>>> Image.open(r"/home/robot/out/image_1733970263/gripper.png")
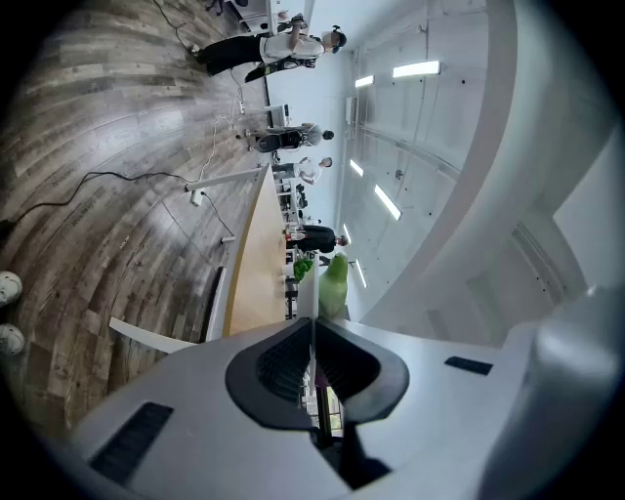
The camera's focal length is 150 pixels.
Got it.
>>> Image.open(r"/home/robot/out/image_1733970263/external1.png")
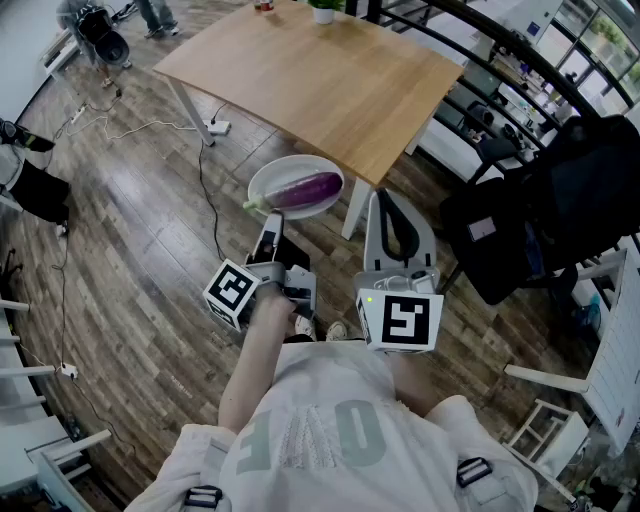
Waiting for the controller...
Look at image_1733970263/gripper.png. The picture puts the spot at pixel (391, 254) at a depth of 4.2 meters.
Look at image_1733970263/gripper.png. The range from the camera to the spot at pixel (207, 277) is 1.2 meters.
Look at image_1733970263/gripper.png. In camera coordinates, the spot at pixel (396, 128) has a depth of 2.7 meters.
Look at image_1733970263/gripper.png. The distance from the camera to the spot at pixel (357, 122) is 4.1 meters.
